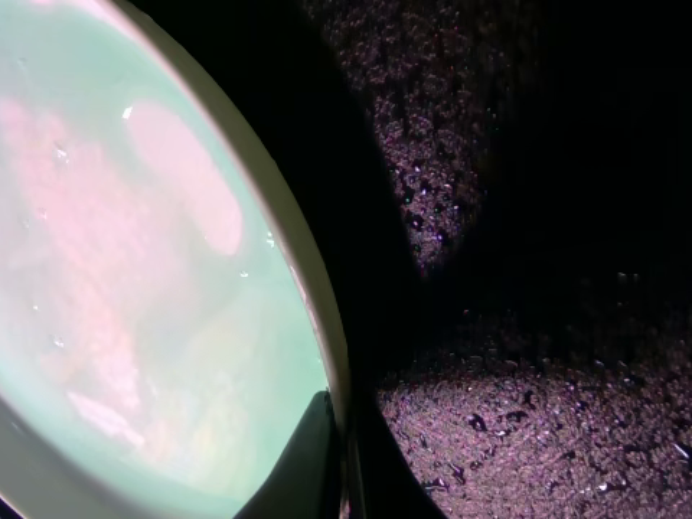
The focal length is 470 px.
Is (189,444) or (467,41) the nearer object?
(467,41)

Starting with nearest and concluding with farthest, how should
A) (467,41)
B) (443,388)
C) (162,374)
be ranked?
(467,41) → (443,388) → (162,374)

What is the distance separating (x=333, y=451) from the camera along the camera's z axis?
0.072 m

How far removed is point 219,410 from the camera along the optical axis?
129mm

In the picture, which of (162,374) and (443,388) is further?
(162,374)

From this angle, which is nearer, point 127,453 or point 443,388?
point 443,388

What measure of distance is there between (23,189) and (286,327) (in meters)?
0.087

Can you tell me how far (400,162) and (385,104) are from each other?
0.010 metres

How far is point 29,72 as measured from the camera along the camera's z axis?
0.111 m

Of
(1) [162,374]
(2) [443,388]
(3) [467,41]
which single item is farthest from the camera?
(1) [162,374]

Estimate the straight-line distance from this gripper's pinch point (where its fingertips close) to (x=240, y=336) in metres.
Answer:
0.035

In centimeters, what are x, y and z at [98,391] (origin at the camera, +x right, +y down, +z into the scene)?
(-8.2, 4.4, 15.2)

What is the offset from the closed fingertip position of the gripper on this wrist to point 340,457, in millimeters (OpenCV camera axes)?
(1, -3, -20)

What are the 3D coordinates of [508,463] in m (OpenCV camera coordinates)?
(0.034, 0.042, 0.097)

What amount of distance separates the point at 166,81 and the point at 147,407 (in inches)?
3.90

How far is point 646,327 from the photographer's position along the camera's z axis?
0.250 feet

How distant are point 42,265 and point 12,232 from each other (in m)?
0.014

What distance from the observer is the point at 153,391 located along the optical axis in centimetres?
13.9

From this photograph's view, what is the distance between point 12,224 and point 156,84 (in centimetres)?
7.7

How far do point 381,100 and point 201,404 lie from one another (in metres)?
0.098

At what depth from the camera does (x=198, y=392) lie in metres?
0.130

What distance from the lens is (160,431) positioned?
0.476ft

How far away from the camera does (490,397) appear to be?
0.093 metres

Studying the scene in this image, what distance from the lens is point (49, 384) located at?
165 millimetres

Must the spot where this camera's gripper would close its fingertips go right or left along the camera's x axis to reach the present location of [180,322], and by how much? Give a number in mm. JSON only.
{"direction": "left", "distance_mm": 41}

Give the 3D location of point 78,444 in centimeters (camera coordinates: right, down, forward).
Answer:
(-9.8, 6.8, 16.8)

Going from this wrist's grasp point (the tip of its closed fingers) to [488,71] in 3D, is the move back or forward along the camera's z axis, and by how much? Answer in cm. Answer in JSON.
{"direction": "back", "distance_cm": 2.4}
